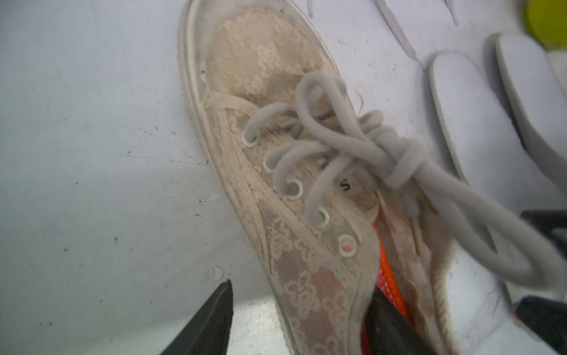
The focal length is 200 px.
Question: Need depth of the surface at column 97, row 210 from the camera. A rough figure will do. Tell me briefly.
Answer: 5 in or so.

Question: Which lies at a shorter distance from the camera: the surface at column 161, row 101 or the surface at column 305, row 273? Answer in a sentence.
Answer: The surface at column 305, row 273 sits closer.

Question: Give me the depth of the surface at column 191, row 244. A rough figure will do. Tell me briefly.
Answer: Close to 5 in.

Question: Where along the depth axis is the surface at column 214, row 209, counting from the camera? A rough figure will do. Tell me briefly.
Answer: 5 in.

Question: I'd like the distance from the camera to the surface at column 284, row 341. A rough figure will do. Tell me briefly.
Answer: About 5 in.

